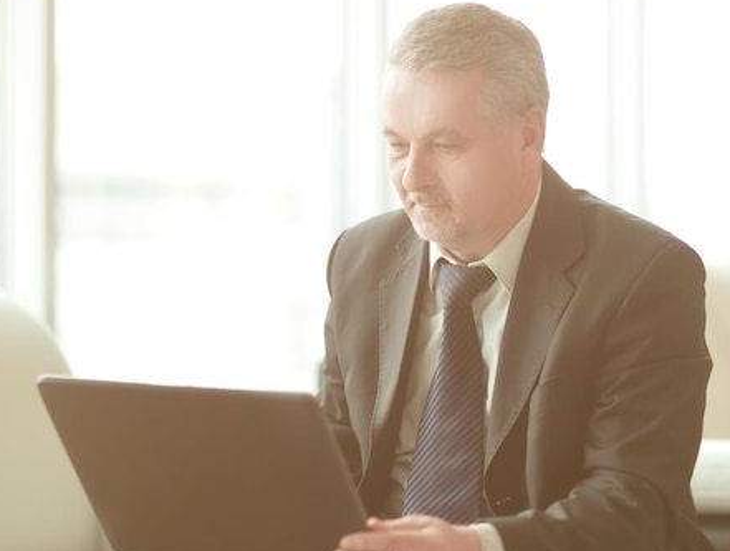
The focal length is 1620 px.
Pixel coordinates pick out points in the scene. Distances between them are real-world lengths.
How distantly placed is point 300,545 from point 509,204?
58 cm

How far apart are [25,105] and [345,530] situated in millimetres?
2064

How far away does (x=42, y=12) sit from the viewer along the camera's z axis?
3.57m

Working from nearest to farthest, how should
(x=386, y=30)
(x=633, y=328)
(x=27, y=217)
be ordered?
1. (x=633, y=328)
2. (x=27, y=217)
3. (x=386, y=30)

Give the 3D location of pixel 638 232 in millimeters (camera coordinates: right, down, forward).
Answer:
(354, -56, 2101)

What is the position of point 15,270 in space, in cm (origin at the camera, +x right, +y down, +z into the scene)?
(-77, -1, 360)

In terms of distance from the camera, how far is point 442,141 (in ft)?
6.79

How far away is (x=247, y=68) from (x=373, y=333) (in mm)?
1989

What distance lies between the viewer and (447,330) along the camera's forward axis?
218 cm

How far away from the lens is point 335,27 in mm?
4374

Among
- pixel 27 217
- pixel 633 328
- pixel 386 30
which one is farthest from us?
pixel 386 30

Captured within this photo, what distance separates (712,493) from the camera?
248 cm

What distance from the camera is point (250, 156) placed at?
4.15 meters

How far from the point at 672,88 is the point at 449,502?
326 cm

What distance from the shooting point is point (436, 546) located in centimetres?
177

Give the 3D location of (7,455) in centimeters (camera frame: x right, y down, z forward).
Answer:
(-62, 31, 283)

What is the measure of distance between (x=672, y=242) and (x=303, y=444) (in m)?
0.63

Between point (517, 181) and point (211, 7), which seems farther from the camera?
point (211, 7)

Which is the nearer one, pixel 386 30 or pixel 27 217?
pixel 27 217

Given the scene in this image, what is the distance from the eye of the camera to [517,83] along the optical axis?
208 cm

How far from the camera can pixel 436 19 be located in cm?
208

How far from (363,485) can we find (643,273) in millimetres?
481

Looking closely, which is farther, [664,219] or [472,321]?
[664,219]
